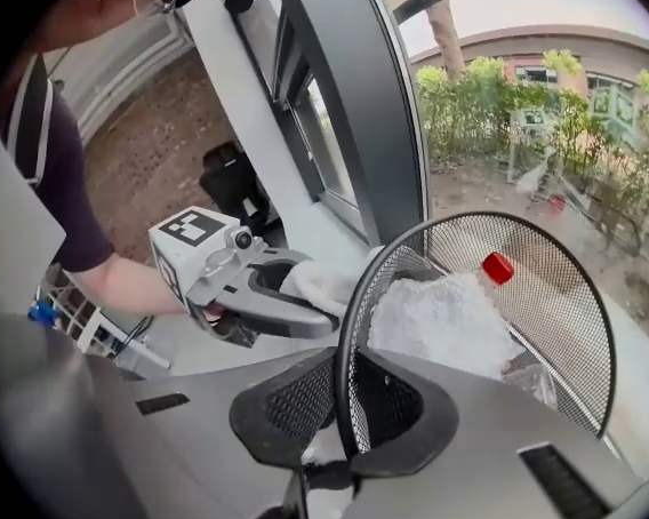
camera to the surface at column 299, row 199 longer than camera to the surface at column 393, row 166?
Yep

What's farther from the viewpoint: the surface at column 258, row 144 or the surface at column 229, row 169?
The surface at column 229, row 169

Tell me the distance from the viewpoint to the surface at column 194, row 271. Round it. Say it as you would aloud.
Thirteen centimetres

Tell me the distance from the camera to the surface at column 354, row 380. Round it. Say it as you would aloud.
Nine centimetres

